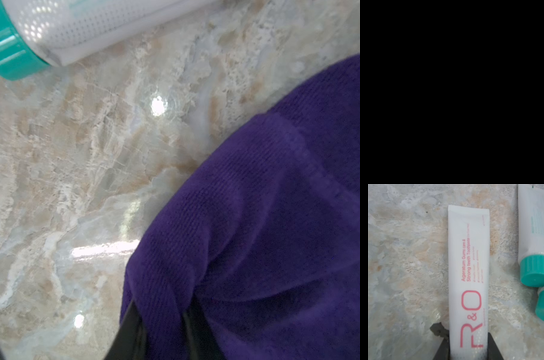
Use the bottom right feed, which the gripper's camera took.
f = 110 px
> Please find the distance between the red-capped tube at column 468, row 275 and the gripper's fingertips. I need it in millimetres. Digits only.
48
